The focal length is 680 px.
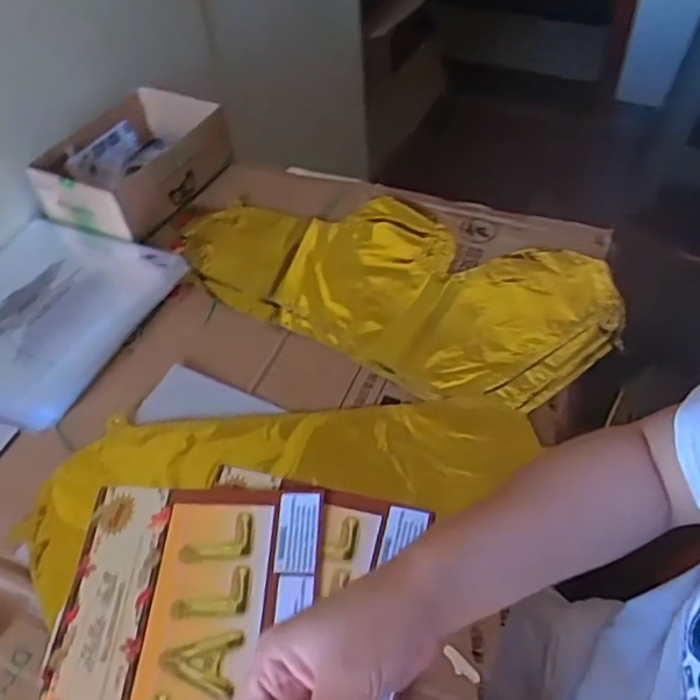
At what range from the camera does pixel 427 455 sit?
1.794 ft

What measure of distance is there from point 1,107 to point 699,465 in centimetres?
109.7

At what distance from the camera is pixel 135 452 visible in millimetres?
531

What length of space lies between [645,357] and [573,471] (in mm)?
665

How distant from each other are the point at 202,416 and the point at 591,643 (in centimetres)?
37.4

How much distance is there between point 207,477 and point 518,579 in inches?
10.18

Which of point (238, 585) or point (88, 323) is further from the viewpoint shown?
point (88, 323)

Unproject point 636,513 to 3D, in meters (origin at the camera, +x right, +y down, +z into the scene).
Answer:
(0.172, 0.098, 0.406)

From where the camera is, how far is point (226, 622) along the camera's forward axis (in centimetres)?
44.2

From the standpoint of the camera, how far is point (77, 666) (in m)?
0.426

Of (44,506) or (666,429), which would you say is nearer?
(666,429)

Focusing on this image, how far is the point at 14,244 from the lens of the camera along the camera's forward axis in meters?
0.740

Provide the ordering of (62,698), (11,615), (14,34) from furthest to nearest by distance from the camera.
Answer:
(14,34), (11,615), (62,698)

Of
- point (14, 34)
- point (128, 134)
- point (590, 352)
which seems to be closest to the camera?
point (590, 352)

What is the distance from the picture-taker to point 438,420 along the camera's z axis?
0.561 m

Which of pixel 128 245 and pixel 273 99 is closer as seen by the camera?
pixel 128 245

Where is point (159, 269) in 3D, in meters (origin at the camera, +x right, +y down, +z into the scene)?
(-0.191, -0.081, 0.679)

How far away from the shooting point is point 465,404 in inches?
22.43

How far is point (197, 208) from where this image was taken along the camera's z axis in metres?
0.758

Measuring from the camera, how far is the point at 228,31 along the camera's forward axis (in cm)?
138.1

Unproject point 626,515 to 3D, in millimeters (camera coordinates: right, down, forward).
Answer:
(165, 99, 403)

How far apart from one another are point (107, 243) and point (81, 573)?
1.279ft

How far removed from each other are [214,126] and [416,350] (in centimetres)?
36.6
